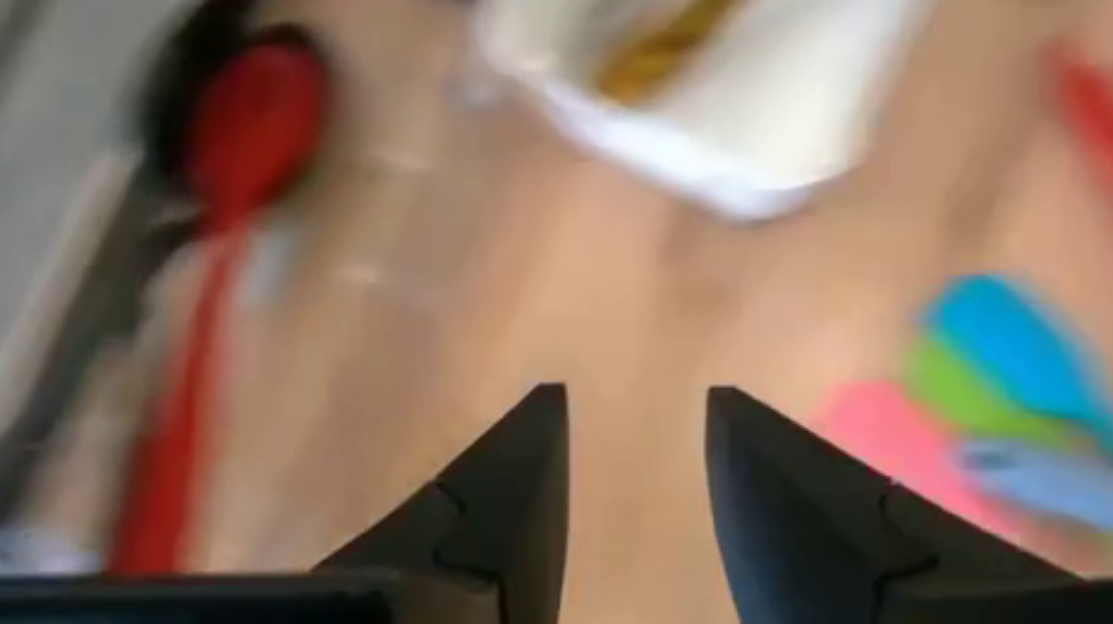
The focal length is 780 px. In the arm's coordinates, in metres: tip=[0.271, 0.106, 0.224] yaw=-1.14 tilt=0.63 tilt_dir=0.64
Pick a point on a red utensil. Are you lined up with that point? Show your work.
Red utensil: at (254, 135)
Where the gripper would land, going straight down: (676, 468)
Error right in the image ≈ -0.172 m
Error up in the image ≈ 0.140 m
Image right, in the arm's axes = (cos(yaw), sin(yaw)) = (cos(-1.14), sin(-1.14)) = (0.418, -0.909)
Image up, in the arm's axes = (-sin(yaw), cos(yaw)) = (0.909, 0.418)
Move = error right × image right + error up × image up = -0.172 × (0.418, -0.909) + 0.140 × (0.909, 0.418) = (0.055, 0.215) m
Target = tip + move = (0.271, 0.106) + (0.055, 0.215) = (0.326, 0.321) m
Length of the move = √(0.055² + 0.215²) = 0.222 m
Lined up (within 0.02 m)? 0.222 ≥ 0.02, so no
